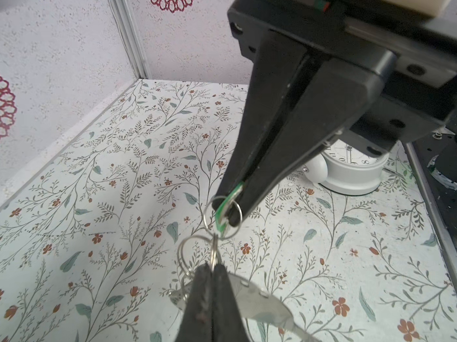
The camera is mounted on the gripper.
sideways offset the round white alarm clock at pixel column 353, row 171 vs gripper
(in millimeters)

Right by 217 millimeters.

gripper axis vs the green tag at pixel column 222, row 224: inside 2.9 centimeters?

Yes.

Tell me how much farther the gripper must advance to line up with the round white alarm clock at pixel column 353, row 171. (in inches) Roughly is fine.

9 inches.

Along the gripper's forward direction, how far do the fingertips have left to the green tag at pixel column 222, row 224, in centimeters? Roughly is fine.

2 centimeters.

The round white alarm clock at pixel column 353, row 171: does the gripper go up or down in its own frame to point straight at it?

Down.

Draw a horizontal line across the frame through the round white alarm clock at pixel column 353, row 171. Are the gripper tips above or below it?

Below.

